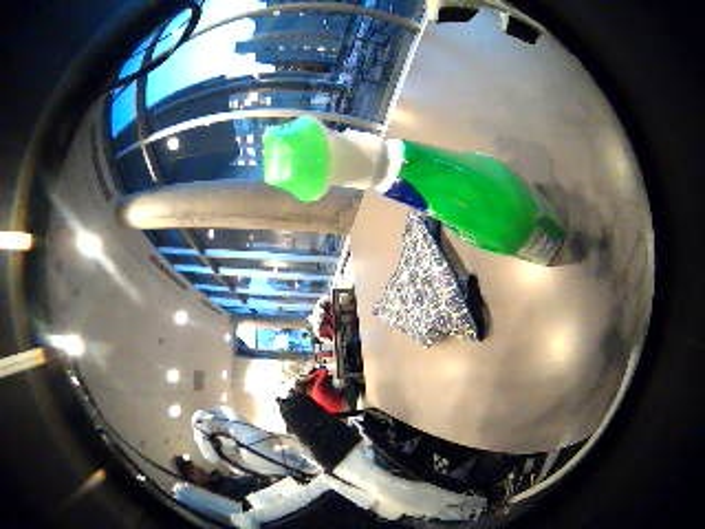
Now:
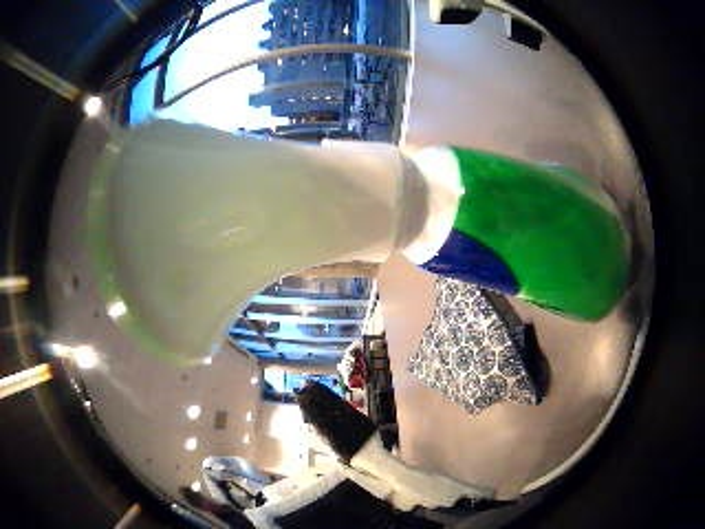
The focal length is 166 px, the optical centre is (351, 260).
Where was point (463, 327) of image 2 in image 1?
[420, 272]
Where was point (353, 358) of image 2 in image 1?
[323, 309]
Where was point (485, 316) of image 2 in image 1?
[438, 264]
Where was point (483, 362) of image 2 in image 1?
[434, 300]
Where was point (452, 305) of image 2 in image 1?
[413, 255]
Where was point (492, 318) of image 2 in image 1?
[443, 266]
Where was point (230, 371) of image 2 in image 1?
[204, 330]
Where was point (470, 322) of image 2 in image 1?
[425, 269]
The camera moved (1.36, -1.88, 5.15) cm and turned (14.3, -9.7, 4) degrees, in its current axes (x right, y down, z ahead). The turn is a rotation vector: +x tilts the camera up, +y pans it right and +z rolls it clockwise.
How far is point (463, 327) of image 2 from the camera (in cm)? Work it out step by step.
Match in image 1: (420, 272)
Lens distortion: too large to triangulate
Estimated depth ≈ 21.3 cm
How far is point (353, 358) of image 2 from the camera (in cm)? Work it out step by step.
Match in image 1: (323, 309)
Lens distortion: too large to triangulate
Estimated depth ≈ 163.0 cm
